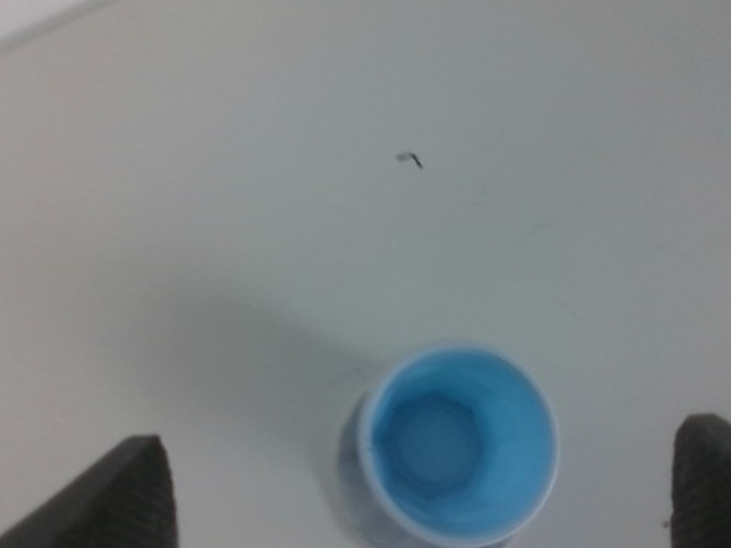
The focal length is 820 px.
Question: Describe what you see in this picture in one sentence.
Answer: A cup with a blue inside stands on a plain pale grey surface with a small dark mark on it, and dark gripper fingertips show at the lower left and right edges.

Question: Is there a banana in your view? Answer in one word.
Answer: No

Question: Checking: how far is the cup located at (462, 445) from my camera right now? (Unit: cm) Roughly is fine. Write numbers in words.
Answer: thirty-seven centimetres

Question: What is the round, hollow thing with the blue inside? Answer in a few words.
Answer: A blue cup

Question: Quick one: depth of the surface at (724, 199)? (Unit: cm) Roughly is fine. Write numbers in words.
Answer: forty-three centimetres

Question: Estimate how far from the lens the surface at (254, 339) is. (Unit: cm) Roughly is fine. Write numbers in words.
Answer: thirty-nine centimetres

